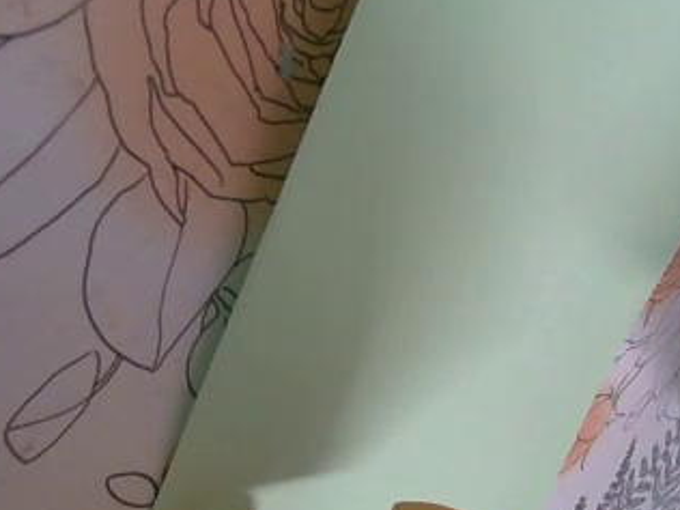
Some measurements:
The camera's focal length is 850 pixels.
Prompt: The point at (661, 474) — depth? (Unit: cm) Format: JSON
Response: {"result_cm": 21.9}

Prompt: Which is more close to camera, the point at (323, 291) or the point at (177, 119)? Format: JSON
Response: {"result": "point at (177, 119)"}

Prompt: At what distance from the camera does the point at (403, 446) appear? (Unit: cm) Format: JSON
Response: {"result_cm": 11.0}

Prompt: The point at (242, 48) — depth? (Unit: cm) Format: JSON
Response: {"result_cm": 6.4}

